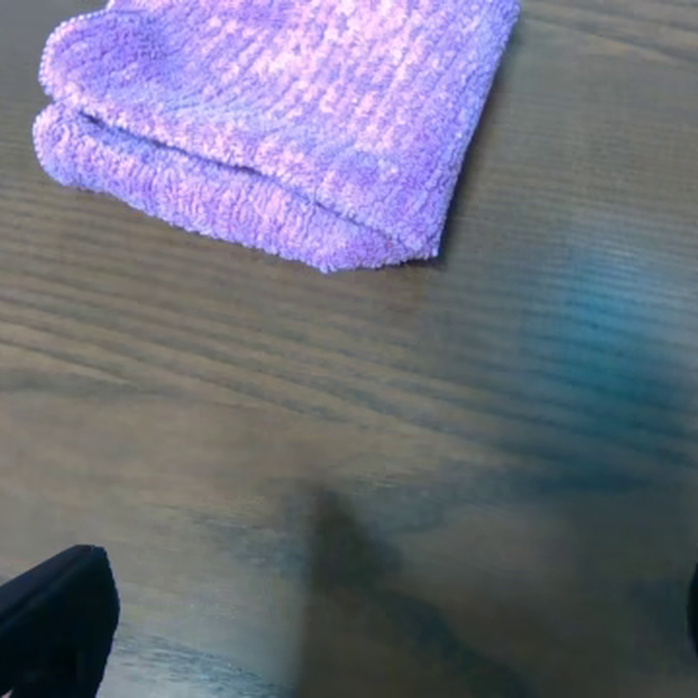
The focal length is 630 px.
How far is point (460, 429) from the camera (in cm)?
18.8
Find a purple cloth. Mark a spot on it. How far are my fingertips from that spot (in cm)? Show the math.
Where the fingertips would meet: pixel (385, 573), depth ≈ 9.5 cm
Purple cloth: pixel (266, 117), depth ≈ 21.4 cm
Forward = object depth − fingertip depth = 21.4 − 9.5 = 11.9 cm
Right of the fingertips ≈ -4.2 cm
Down from the fingertips ≈ -11.3 cm
Distance = √(forward² + right² + down²) = √(11.9² + (-4.2)² + (-11.3)²) = 16.9 cm
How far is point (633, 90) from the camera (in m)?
0.251
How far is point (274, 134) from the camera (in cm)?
20.7
